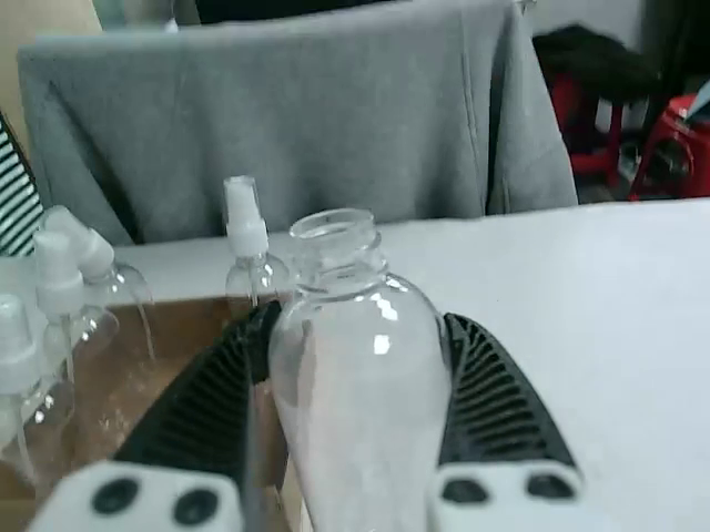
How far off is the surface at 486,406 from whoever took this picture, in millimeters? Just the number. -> 99
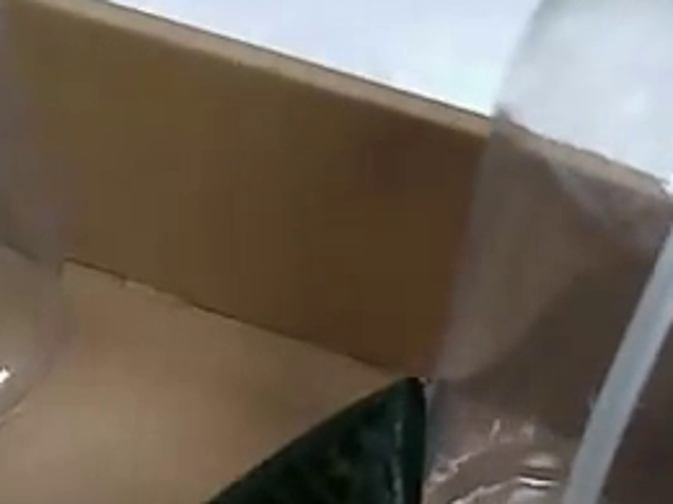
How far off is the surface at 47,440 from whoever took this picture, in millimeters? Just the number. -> 181
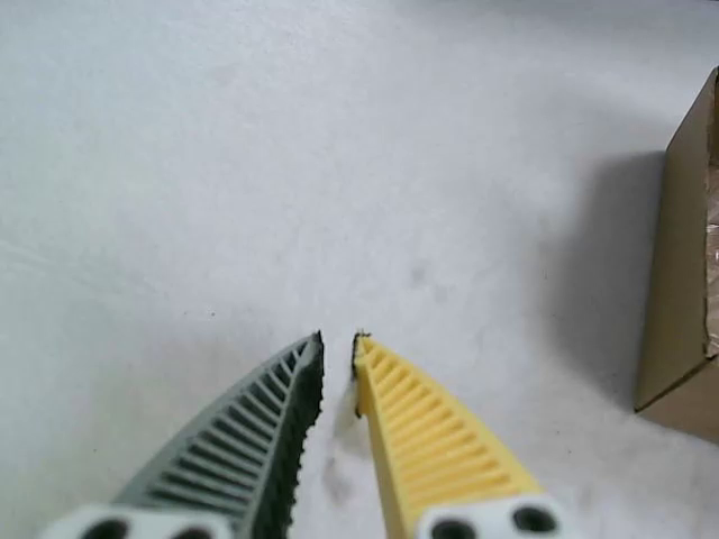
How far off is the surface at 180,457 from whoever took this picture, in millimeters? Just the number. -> 89
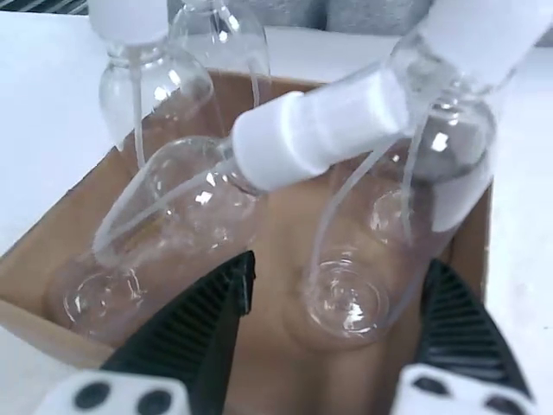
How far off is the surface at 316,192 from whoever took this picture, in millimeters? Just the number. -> 226
